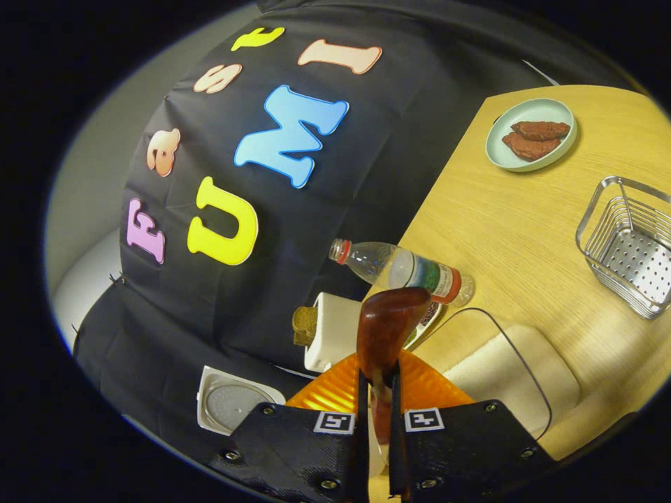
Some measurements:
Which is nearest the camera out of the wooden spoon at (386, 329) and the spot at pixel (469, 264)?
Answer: the wooden spoon at (386, 329)
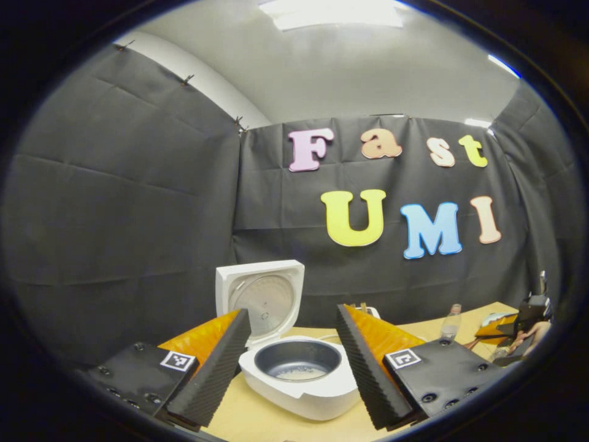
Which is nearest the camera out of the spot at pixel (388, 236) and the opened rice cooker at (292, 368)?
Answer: the opened rice cooker at (292, 368)
